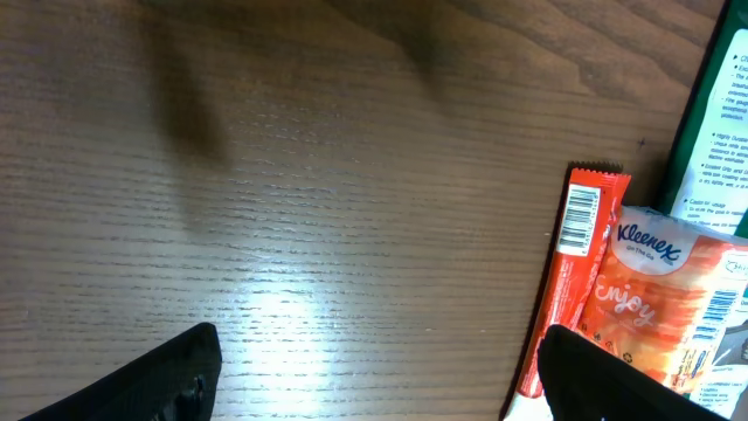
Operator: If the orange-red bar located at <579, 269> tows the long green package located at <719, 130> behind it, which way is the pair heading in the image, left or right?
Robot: left
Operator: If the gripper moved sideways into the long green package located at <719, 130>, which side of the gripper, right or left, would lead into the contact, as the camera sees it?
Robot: right
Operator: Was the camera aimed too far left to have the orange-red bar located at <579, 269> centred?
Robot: yes
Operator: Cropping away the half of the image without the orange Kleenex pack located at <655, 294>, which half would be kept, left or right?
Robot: right
